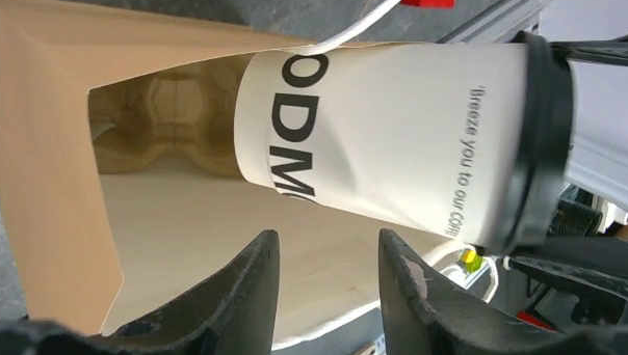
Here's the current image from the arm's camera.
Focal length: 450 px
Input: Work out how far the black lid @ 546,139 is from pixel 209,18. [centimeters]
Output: They're about 33.5 cm apart.
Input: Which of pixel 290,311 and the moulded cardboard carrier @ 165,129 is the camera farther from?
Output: The moulded cardboard carrier @ 165,129.
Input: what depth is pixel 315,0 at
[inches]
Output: 18.1 in from the camera.
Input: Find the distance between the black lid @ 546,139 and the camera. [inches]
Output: Roughly 5.4 in.
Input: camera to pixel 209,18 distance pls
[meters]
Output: Around 0.398 m.
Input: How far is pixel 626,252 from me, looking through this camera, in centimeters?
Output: Depth: 18.2 cm.
